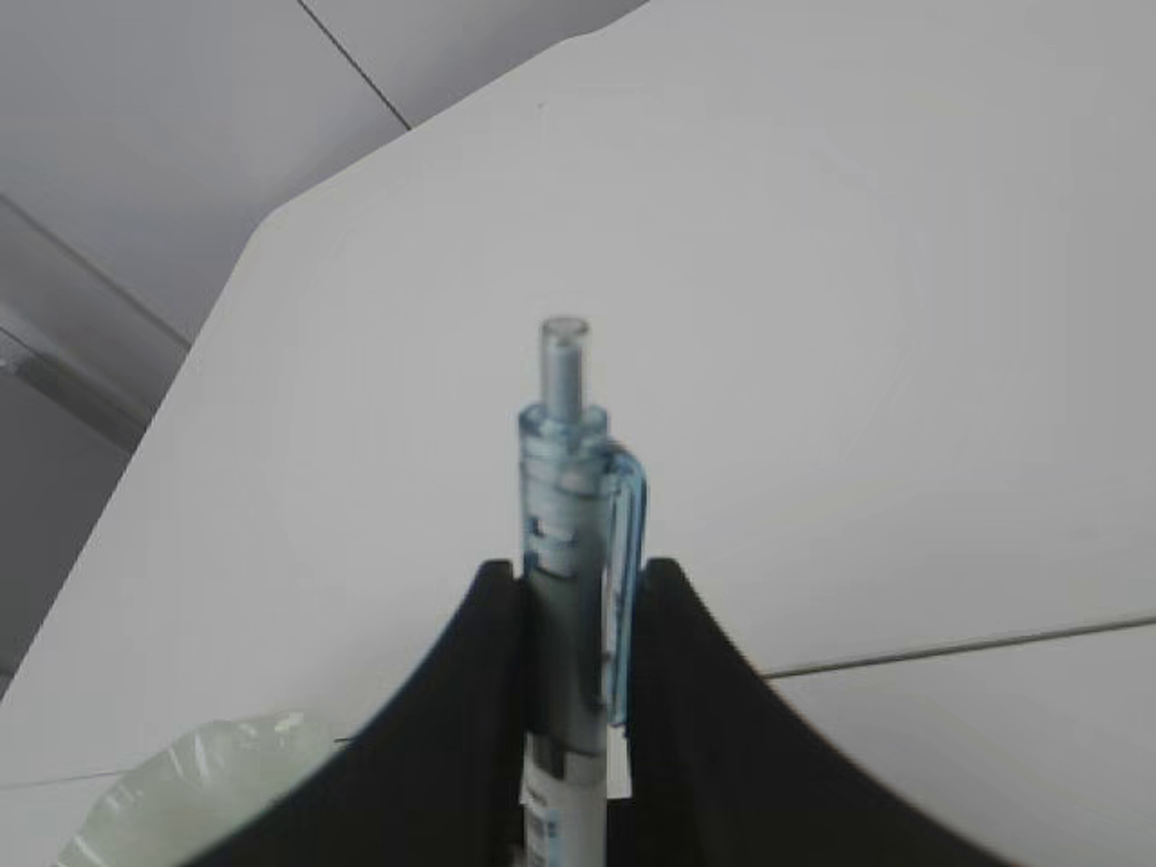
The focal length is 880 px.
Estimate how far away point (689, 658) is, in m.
0.09
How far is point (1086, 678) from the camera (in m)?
0.25
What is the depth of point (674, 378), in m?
0.43
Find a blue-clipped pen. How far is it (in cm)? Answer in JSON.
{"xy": [575, 544], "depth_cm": 10.4}
